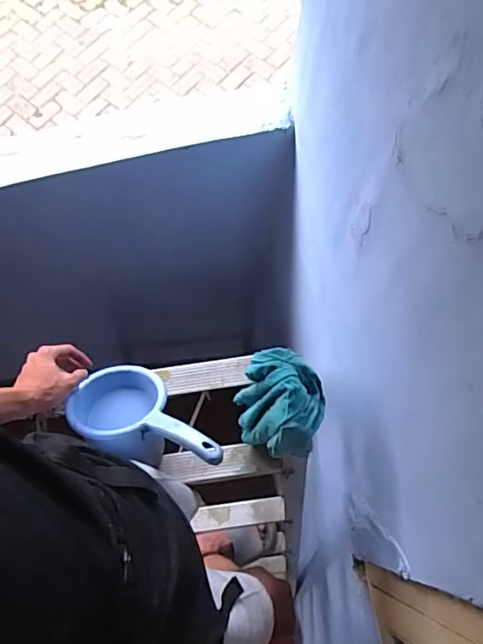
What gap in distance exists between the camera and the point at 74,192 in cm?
110.5

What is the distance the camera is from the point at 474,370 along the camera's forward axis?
0.47m

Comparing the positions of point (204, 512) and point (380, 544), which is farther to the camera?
point (204, 512)

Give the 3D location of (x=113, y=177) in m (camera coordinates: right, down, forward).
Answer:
(-0.278, -0.309, 1.089)

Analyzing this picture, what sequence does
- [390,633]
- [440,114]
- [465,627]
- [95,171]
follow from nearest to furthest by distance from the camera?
[440,114] → [465,627] → [390,633] → [95,171]

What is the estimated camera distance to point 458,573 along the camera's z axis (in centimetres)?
55.6

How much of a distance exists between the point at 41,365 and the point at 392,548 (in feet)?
1.84

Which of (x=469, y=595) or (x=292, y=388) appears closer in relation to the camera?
(x=469, y=595)

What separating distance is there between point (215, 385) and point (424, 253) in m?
0.43

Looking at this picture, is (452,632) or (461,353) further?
(452,632)

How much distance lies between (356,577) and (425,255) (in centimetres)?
78.6

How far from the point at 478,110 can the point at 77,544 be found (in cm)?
44.0

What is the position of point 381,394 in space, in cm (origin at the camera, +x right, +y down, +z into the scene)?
(19.7, 10.4, 75.0)

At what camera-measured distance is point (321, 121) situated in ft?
2.98

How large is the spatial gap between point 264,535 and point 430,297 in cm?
100.3

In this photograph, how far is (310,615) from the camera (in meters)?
2.06

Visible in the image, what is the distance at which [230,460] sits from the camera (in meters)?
0.82

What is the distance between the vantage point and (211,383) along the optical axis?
2.830 feet

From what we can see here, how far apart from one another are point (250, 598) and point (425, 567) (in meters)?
0.24

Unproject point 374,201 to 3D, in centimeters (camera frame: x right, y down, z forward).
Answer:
(16.6, -15.3, 66.8)

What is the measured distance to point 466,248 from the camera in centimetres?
45.5

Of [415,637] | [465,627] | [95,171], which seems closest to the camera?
[465,627]

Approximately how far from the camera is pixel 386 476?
2.641ft
